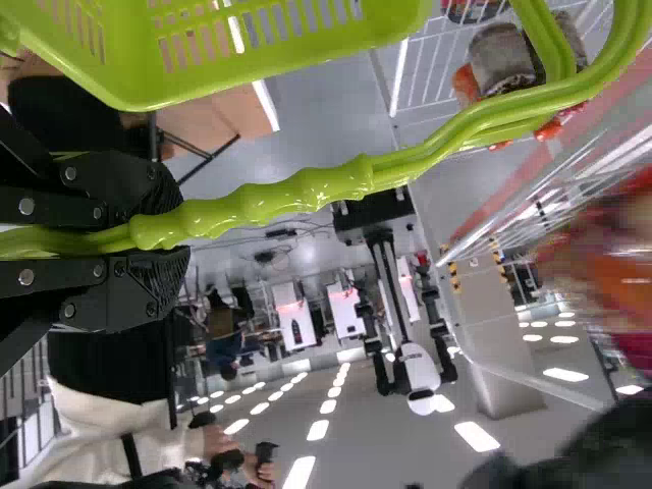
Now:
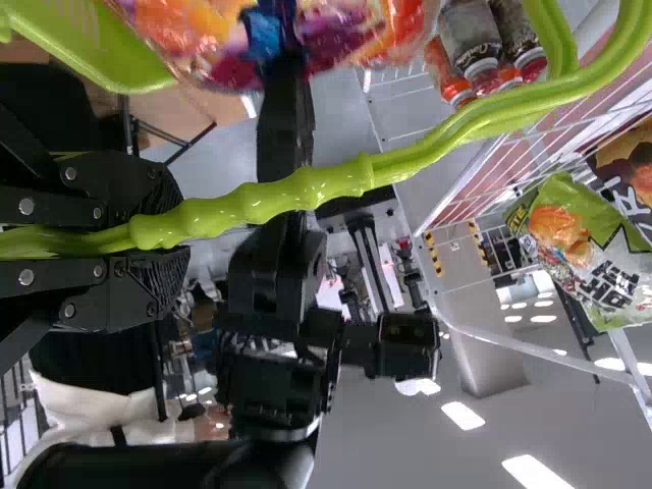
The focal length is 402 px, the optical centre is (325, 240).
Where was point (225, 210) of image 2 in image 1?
moved
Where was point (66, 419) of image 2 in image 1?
[80, 427]
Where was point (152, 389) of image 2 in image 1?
[164, 399]
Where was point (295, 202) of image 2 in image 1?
moved
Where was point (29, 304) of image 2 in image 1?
on the gripper
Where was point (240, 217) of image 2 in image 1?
moved
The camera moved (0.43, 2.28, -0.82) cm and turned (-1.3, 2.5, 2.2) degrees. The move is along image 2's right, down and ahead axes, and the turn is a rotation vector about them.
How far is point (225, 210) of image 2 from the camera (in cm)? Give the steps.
Match in image 1: it moved, so can't triangulate
Estimated depth ≈ 13.7 cm
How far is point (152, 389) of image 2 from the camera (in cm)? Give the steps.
Match in image 1: (164, 399)
Lens distortion: small
Corrected for the turn = (164, 399) rotated by (1.3, -2.5, -2.2) degrees = (151, 398)
Shift in y = 398 - 389 = 9 px, too small to triangulate
Estimated depth ≈ 120.1 cm
